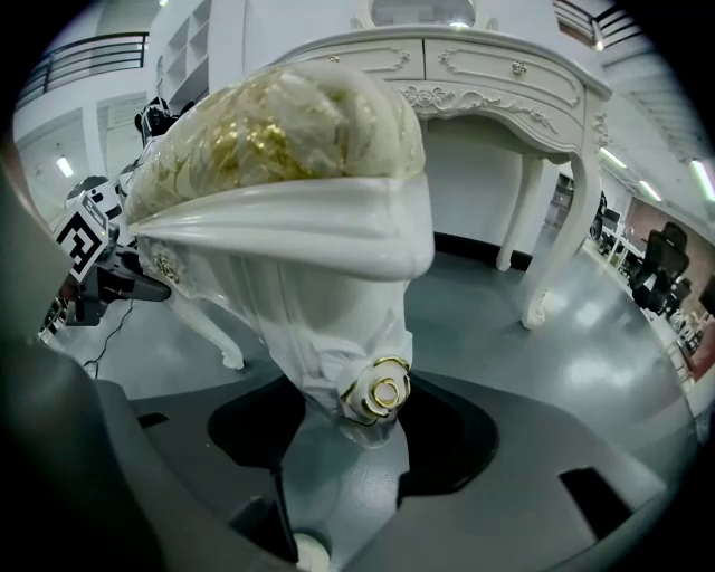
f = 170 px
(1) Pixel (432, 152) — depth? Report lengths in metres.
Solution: 0.572 m
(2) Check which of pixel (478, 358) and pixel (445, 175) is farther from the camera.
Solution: pixel (445, 175)
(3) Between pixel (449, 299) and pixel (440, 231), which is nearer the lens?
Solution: pixel (449, 299)
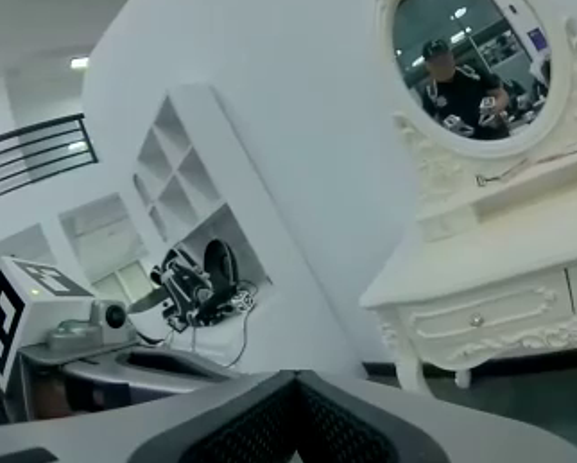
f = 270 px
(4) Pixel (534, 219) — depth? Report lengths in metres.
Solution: 0.510 m
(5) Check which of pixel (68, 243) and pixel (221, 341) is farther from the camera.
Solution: pixel (68, 243)
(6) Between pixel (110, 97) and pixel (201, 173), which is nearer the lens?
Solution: pixel (201, 173)
